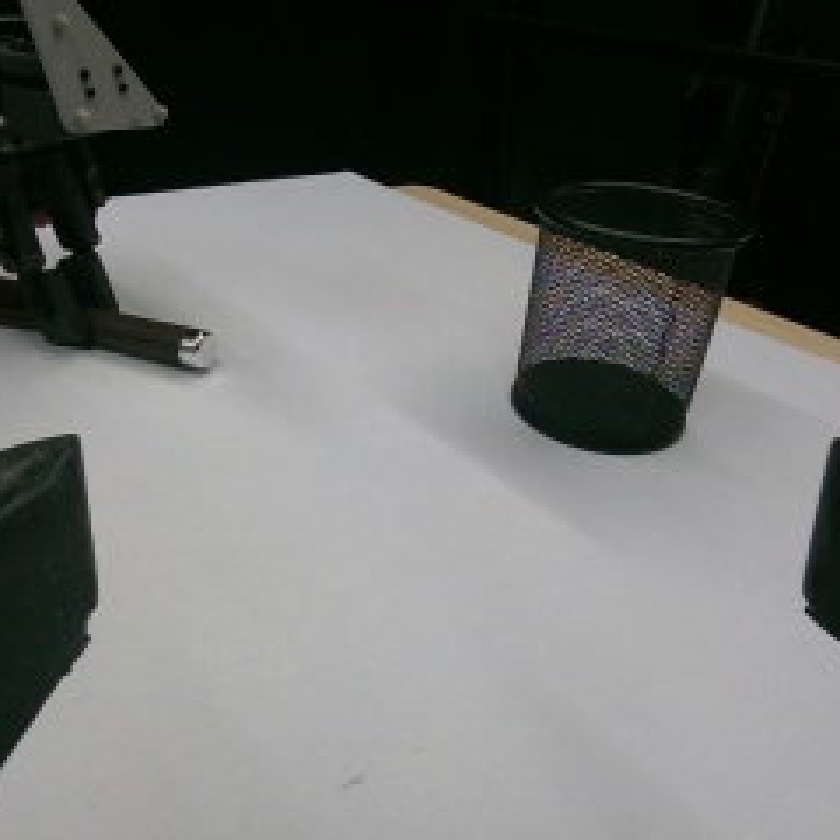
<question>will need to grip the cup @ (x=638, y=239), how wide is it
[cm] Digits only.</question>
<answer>7.8</answer>
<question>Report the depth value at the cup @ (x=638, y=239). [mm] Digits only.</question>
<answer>290</answer>
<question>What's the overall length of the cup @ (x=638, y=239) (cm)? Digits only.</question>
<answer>12.5</answer>
